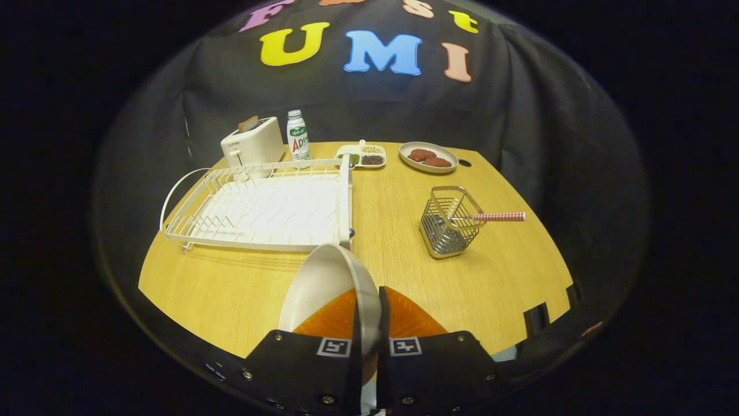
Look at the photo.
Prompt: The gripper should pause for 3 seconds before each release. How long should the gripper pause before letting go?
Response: 3 seconds

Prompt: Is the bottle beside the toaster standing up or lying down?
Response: The bottle is standing upright.

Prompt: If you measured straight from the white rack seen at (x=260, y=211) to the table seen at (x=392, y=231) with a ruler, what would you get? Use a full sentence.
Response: The estimated distance from the table seen at (x=392, y=231) to the white rack seen at (x=260, y=211) is 288 mm.

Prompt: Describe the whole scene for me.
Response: A gripper with orange fingers holds a white dish over a light wooden table. On the table are a white dish rack, a toaster, a bottle, a divided dish of food, a plate with brown patties and a metal wire basket. Behind it is a dark cloth with colorful letters on it.

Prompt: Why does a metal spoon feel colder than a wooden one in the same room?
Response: Metal conducts heat away from your hand faster than wood does.

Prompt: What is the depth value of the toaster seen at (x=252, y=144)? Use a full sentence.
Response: The toaster seen at (x=252, y=144) is at a depth of 364 mm.

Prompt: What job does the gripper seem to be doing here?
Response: It seems to be moving a white dish, perhaps to or from the dish rack.

